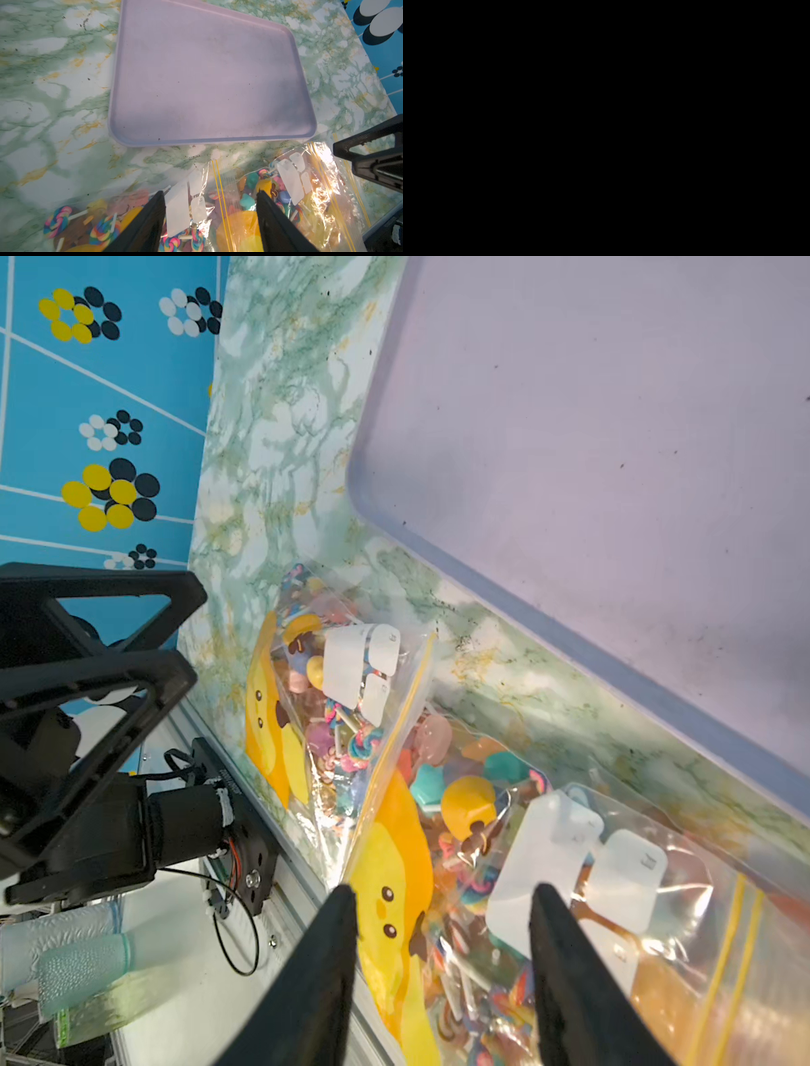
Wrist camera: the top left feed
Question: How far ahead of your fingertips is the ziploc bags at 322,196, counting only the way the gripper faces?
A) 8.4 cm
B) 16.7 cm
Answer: A

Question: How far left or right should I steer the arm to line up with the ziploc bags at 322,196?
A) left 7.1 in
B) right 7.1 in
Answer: B

